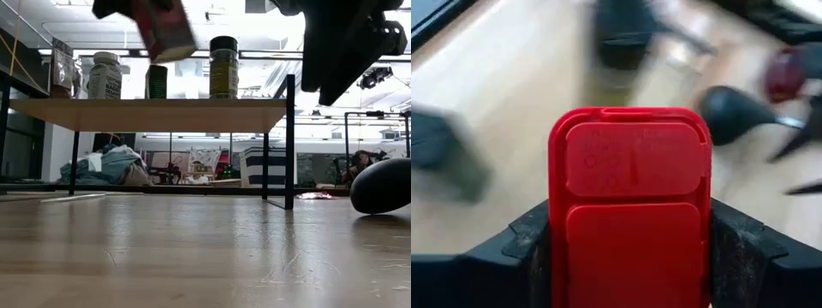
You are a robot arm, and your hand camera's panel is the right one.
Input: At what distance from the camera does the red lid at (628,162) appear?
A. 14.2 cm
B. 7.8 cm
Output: B
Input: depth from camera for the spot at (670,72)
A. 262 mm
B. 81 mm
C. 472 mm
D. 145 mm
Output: C
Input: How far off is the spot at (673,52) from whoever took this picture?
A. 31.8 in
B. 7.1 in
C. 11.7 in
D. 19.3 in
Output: D
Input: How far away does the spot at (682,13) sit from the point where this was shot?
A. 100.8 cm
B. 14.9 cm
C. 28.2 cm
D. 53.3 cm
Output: D
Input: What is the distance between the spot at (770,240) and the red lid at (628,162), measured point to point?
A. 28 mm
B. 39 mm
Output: B
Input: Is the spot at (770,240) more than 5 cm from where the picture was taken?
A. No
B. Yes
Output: B
